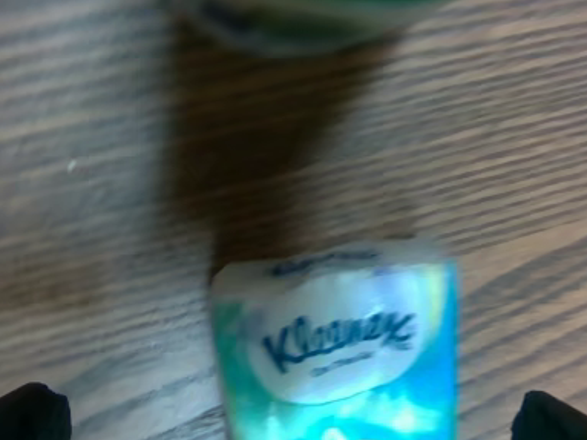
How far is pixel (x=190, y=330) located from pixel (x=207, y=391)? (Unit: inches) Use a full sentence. Between pixel (x=190, y=330) and pixel (x=207, y=391), the distance is 0.7 in.
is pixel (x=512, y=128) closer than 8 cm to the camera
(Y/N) N.
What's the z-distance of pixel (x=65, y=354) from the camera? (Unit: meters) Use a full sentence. The camera is separated from pixel (x=65, y=354) by 0.118 m.
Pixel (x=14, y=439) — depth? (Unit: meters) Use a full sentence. Pixel (x=14, y=439) sits 0.079 m from the camera.
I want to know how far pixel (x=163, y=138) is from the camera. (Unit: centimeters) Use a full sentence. The camera is separated from pixel (x=163, y=138) by 11.1 cm.
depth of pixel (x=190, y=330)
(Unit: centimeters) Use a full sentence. Relative to the camera, pixel (x=190, y=330) sits at a depth of 12.2 cm.
